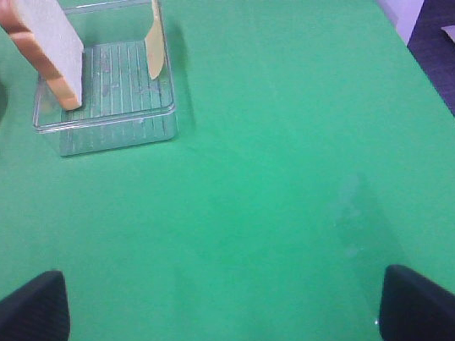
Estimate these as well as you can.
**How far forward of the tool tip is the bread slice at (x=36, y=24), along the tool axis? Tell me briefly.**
Estimated 32.1 cm.

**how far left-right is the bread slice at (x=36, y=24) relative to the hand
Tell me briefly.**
About 16.3 cm to the left.

